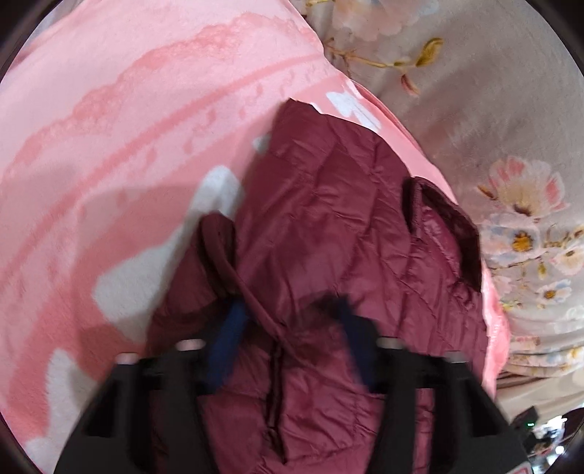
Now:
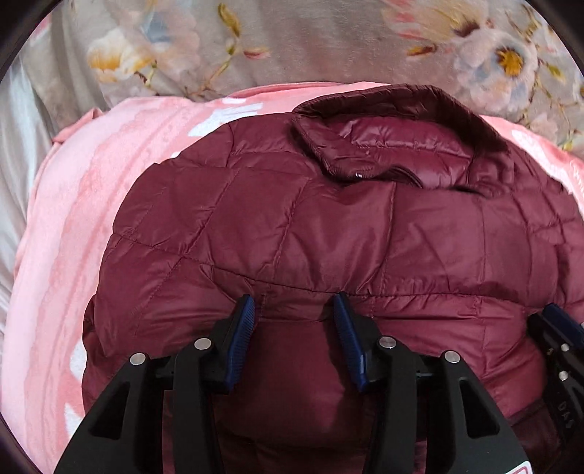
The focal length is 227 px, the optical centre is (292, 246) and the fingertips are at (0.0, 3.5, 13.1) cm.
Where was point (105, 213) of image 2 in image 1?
[222, 95]
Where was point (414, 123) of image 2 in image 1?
[450, 235]
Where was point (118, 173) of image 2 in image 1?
[256, 65]
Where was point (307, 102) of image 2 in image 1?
[428, 182]
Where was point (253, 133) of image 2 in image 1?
[387, 166]
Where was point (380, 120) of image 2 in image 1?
[440, 220]
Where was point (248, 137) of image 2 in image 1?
[384, 166]
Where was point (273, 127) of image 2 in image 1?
[398, 174]
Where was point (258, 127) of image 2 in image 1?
[391, 163]
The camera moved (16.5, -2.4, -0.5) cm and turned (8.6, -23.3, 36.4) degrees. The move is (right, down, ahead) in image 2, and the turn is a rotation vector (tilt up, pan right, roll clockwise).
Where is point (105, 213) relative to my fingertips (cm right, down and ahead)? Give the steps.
Same point in image 1: (222, 95)
Lens distortion: too large to triangulate
Depth ≈ 18.5 cm
Right of the camera ≈ -20.6 cm
Down from the camera ≈ -3.6 cm
From the fingertips = (right, down, depth) − fingertips = (-20.6, -3.6, 18.5) − (0.0, 3.5, 13.1) = (-20.6, -7.1, 5.4) cm
Between the fingers? no
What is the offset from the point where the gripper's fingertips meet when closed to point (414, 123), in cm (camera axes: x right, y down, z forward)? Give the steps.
Same point in image 1: (450, 235)
Lens distortion: too large to triangulate
Depth ≈ 20.4 cm
Right of the camera ≈ 13.9 cm
Down from the camera ≈ -14.1 cm
From the fingertips = (right, down, depth) − fingertips = (13.9, -14.1, 20.4) − (0.0, 3.5, 13.1) = (13.9, -17.6, 7.3) cm
Between the fingers? no
